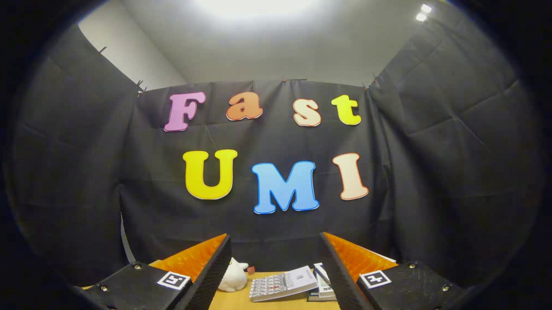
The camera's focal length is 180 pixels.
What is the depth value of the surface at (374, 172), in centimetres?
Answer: 98.4 centimetres
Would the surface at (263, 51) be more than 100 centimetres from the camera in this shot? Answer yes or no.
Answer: yes
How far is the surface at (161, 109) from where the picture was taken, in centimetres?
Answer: 108.3 centimetres
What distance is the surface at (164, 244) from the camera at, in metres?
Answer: 0.782 metres
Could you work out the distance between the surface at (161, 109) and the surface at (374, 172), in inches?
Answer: 60.1 inches
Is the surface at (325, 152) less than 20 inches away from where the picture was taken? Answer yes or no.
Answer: no
